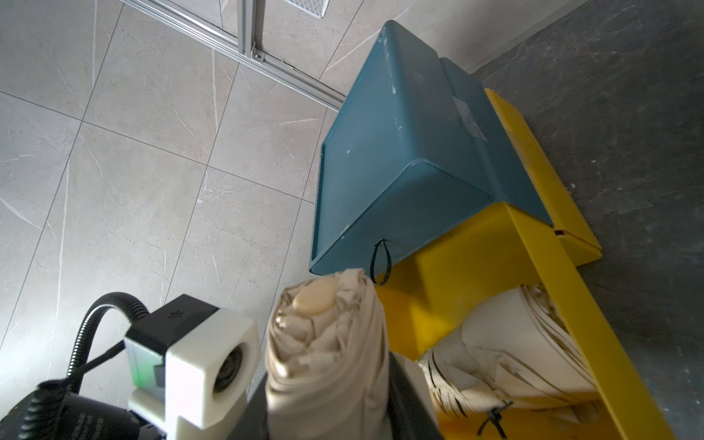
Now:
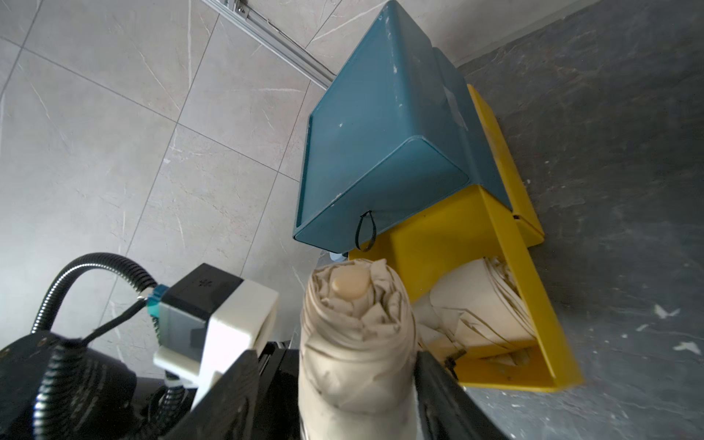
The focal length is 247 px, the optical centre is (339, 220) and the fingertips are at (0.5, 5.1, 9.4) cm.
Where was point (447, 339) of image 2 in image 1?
[487, 386]
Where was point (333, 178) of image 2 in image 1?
[344, 207]
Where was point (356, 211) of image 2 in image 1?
[370, 240]
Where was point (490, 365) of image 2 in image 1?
[549, 421]
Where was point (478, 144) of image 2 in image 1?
[500, 153]
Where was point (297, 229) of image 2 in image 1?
[313, 262]
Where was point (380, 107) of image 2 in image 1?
[382, 131]
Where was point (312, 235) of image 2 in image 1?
[327, 268]
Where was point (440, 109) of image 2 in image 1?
[449, 123]
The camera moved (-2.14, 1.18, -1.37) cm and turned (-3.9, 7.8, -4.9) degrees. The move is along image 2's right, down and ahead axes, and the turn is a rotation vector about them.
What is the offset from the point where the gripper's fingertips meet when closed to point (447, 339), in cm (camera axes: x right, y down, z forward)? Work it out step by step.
Same point in image 1: (487, 386)
Lens distortion: small
With the camera's turn undone = (487, 386) rotated by (3.9, -7.8, 4.9) degrees = (427, 363)
Parallax in y = 363 - 339 = 24 px
Pixels from centre = 363 - 220 = 143 px
Depth = (focal length × move down - pixels from centre × move ahead) / parallax = (247 × 1.18 - 143 × (-1.37)) / 24 = (291.46 - (-195.91)) / 24 = 487.37 / 24 = 20.3 cm
Right of the camera ≈ 9.0 cm
Down from the camera ≈ 9.2 cm
From the fingertips = (right, down, depth) - fingertips = (9.0, 9.2, 20.3) - (0.5, 5.1, 9.4) = (8.5, 4.1, 10.9) cm
Would the fingertips close on that exact spot? no
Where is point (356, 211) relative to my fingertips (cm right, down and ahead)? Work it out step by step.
Same point in image 1: (370, 240)
Lens distortion: small
With the camera's turn undone = (370, 240) rotated by (3.9, -7.8, 4.9) degrees = (335, 224)
Parallax in x = 335 - 356 = -21 px
Pixels from centre = 335 - 339 = -4 px
Depth = (focal length × move right - pixels from centre × move ahead) / parallax = (247 × (-2.14) - (-4) × (-1.37)) / (-21) = (-528.58 - 5.48) / (-21) = -534.06 / (-21) = 25.4 cm
Right of the camera = (x - centre x) × depth / focal length = (356 - 339) × 25.4 / 247 = 1.7 cm
Down from the camera = (y - centre y) × depth / focal length = (211 - 220) × 25.4 / 247 = -0.9 cm
From the fingertips = (right, down, depth) - fingertips = (1.7, -0.9, 25.4) - (0.5, 5.1, 9.4) = (1.2, -6.0, 16.0) cm
Would the fingertips close on that exact spot? no
